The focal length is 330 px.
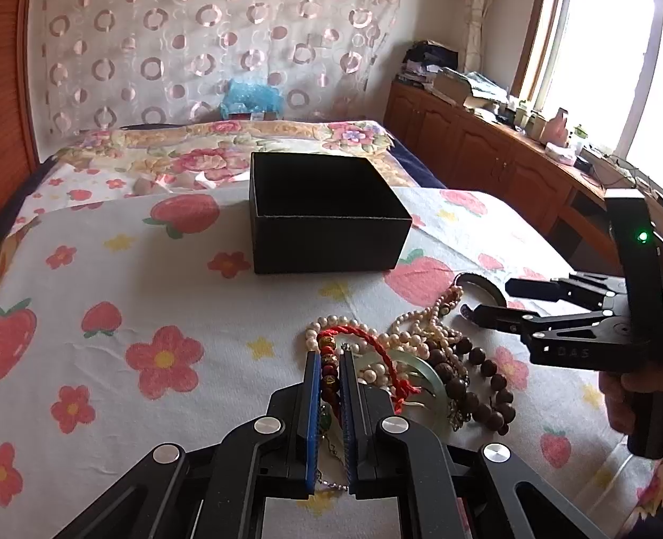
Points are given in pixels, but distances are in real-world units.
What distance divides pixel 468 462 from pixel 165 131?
1453 millimetres

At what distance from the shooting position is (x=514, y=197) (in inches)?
52.75

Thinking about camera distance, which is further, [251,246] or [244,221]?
[244,221]

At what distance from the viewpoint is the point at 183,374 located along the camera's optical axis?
7.25 inches

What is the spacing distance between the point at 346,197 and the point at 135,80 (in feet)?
6.295

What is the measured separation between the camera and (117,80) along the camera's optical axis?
4.570 ft

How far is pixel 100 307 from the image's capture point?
8.13 inches

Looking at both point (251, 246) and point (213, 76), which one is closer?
point (251, 246)

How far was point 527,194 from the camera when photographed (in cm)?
127.0

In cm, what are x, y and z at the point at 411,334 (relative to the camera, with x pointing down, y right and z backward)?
(4.8, 5.9, -23.3)

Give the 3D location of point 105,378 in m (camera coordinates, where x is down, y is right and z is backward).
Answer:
(0.069, -0.147, -0.166)

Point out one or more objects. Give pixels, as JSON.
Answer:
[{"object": "red cord bracelet", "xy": [374, 344]}]

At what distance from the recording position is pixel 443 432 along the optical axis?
0.178 meters

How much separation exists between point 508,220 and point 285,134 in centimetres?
106.3

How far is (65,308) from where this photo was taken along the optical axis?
0.643 feet

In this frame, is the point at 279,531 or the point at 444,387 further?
the point at 444,387

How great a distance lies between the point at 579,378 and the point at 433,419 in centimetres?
18.2

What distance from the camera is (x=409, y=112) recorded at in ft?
6.454
